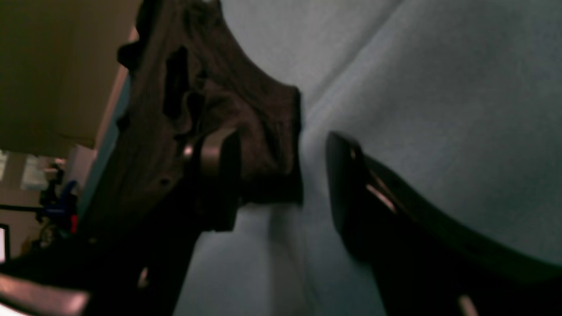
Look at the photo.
What's the distance to pixel <409, 141> from the camera position?
(A) 1.4 inches (B) 4.1 inches (C) 0.8 inches (D) 2.4 inches
B
From where this photo was taken, how far away is pixel <397, 137>?
(A) 0.4 inches (B) 4.2 inches (C) 2.0 inches (D) 0.9 inches
B
How far away from the viewer does pixel <504, 192> sit?
(A) 4.6 inches (B) 3.2 inches
B
Next, the distance between pixel <495, 194> and pixel <401, 203>.
(A) 0.9 inches (B) 1.7 inches
B
Which sits closer to the camera, pixel <453, 16> or pixel <401, 203>, in this frame?
(A) pixel <453, 16> (B) pixel <401, 203>
B
Pixel <473, 27> is how far from the camera?
(A) 3.7 inches (B) 5.7 inches
A
